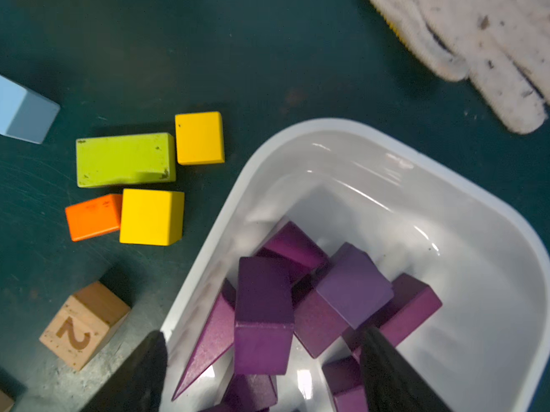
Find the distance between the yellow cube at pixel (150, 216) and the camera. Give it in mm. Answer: 162 millimetres.
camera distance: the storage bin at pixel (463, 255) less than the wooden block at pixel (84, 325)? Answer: No.
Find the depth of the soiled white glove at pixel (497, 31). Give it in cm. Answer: 20.0 centimetres.
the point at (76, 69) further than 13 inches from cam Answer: No.
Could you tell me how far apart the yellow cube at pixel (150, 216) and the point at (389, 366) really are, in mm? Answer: 137 millimetres.
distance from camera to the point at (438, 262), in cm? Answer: 20.3 centimetres.
